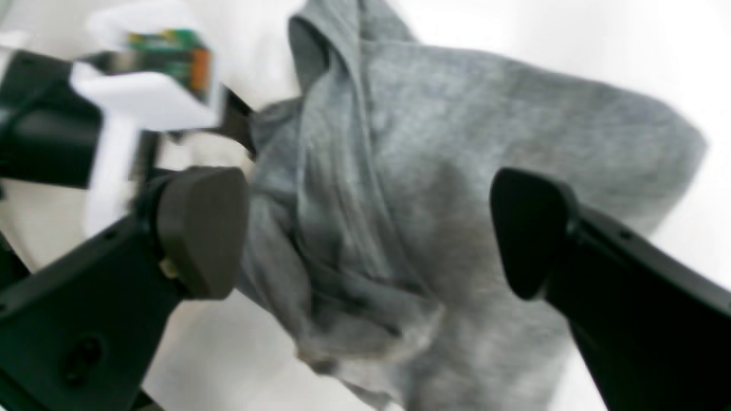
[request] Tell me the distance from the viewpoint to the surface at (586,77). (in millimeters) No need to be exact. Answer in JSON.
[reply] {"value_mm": 198}
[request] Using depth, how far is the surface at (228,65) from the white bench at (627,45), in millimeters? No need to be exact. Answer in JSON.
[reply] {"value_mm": 294}
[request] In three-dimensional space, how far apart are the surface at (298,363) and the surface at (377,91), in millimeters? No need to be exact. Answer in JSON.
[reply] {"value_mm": 189}
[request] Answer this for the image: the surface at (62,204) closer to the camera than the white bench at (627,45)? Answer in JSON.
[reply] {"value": false}
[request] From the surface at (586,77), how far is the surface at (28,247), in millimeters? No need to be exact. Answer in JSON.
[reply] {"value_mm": 497}
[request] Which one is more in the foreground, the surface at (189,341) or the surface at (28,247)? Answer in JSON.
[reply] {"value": "surface at (189,341)"}
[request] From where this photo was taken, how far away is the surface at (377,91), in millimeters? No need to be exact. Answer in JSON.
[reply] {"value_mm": 201}
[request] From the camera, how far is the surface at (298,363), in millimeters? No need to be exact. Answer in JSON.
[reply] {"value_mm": 214}
